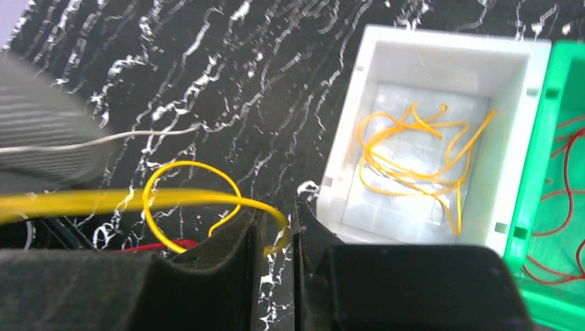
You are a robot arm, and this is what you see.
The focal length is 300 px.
(1) Sideways adjustment for the green plastic bin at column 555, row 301 in centimetres?
Solution: Approximately 18.0 cm to the right.
(2) Tell me the distance from the camera to the green plastic bin. [centimetres]
Solution: 19.4 cm from the camera.
(3) In which direction and by how much should the end effector translate sideways to align with the white rectangular plastic tray at column 474, row 72 in centimetres?
Solution: 14.9 cm to the right to line up with the white rectangular plastic tray at column 474, row 72.
